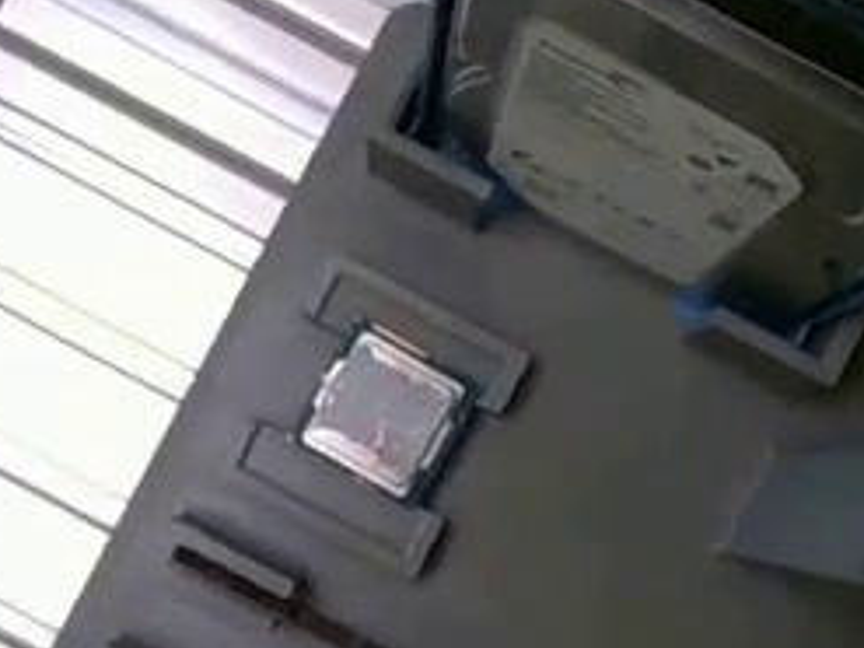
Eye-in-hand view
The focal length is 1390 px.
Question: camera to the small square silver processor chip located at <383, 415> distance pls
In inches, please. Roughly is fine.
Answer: 14

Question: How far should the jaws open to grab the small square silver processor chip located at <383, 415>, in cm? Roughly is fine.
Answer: 4

